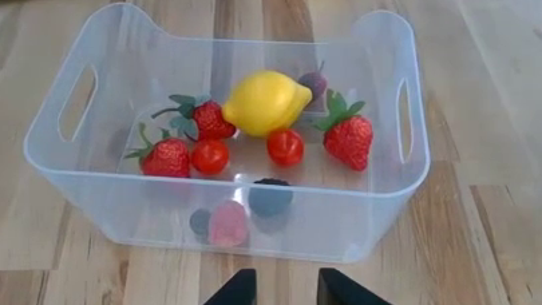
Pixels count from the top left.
Looking through the camera, the strawberry at (348, 137) is about 281 millimetres away.
In reality, the yellow toy lemon at (268, 99) is 44 millimetres wide.
The vector from the strawberry at (348, 137) to the yellow toy lemon at (268, 99) has a length of 57 millimetres.
Out of the yellow toy lemon at (268, 99) and the tupperware at (146, 64), the one further from the camera is the tupperware.
